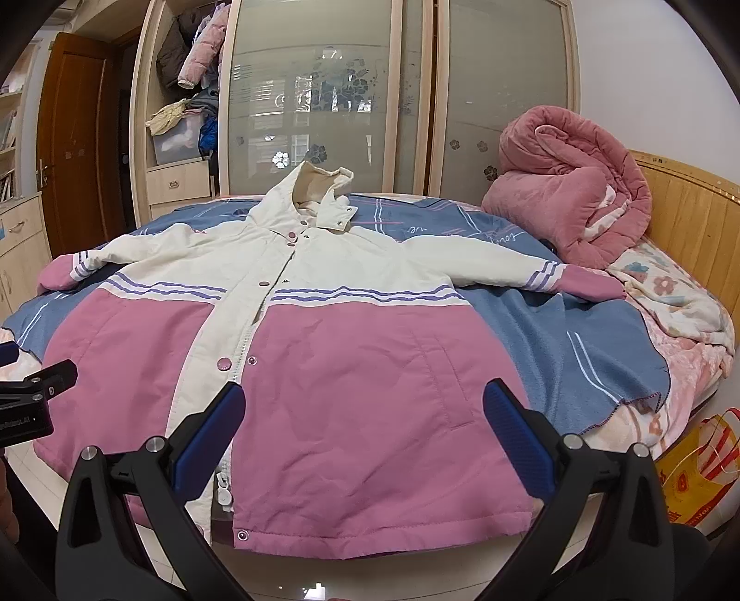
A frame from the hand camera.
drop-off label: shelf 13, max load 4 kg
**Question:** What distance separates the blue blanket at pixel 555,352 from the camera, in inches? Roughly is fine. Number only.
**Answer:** 10

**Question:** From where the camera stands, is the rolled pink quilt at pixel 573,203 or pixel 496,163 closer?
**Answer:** rolled pink quilt at pixel 573,203

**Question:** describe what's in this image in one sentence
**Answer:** A pink and white hooded jacket is laid out on a bed in a bedroom, with a rolled pink quilt behind it and black gripper fingers in the foreground.

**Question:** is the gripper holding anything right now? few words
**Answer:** No, nothing held

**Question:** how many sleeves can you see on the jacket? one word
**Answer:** Two

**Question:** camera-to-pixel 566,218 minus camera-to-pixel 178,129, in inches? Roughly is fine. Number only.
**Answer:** -16

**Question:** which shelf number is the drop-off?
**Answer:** The drop-off is shelf 13.

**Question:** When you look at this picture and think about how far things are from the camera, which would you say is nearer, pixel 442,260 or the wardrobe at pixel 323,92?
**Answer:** pixel 442,260

